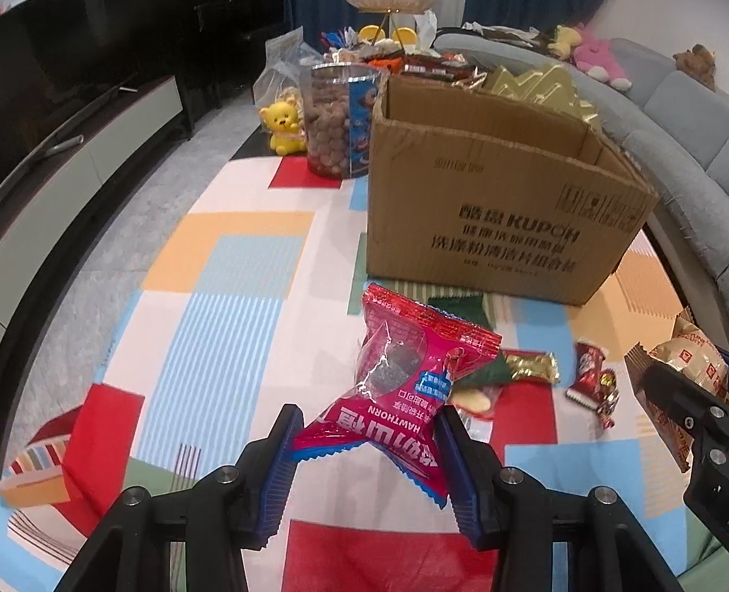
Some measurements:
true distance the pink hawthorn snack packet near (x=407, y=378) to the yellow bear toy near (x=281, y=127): 45.2 centimeters.
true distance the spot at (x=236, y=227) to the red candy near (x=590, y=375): 39.7 centimeters.
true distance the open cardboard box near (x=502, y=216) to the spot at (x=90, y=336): 107.0 centimeters.
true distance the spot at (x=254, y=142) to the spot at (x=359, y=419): 53.9 centimeters.
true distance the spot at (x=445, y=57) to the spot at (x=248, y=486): 70.5 centimeters.
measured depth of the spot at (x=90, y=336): 73.9 centimeters.
